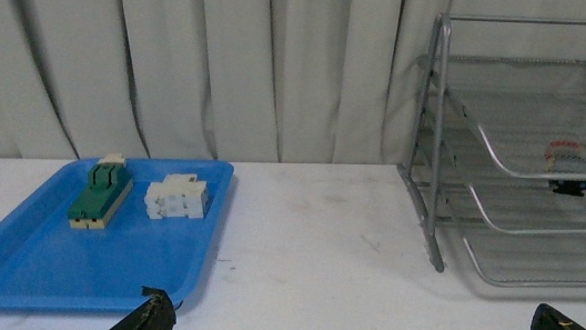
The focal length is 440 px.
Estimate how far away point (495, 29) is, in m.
0.625
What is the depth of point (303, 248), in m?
0.569
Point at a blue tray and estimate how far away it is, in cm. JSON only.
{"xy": [32, 263], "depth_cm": 52.7}
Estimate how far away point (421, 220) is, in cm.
62.3
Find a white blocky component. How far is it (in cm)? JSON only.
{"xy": [180, 195], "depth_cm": 60.3}
